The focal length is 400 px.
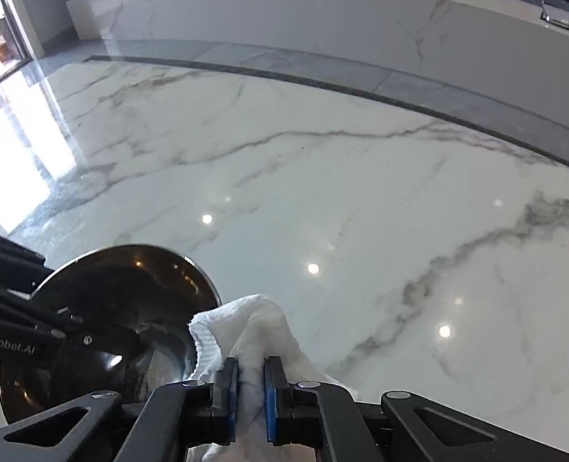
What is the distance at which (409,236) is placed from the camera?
0.297 meters

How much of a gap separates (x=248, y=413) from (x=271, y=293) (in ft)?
0.542

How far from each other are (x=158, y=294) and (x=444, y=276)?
18.8 cm

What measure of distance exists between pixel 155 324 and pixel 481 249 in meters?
0.231

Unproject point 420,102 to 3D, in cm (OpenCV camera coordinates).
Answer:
(42.5, -40.3, 118.9)

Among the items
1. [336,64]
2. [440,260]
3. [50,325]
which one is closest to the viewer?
[50,325]

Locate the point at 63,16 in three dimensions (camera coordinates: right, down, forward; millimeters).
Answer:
(-1376, -1432, 2111)

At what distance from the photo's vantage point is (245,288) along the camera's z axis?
280 millimetres

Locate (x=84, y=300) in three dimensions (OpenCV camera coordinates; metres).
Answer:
(-0.111, 0.037, 0.206)

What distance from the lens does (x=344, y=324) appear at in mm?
252

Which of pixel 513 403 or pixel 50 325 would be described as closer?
pixel 50 325

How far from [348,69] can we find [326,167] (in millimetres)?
1152

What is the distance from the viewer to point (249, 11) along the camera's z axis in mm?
1468

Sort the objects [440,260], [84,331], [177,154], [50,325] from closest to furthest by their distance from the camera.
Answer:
[50,325] → [84,331] → [440,260] → [177,154]

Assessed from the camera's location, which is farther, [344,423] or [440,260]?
[440,260]

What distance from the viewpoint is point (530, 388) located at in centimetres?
20.5

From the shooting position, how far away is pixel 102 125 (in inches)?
18.67

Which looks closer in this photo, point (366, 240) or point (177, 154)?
point (366, 240)

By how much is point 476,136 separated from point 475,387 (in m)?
0.261

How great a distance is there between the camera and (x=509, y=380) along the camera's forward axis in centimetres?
21.1

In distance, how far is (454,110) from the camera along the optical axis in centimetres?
115.2

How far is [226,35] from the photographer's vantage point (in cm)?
161.7

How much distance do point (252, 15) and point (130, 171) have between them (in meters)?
1.349
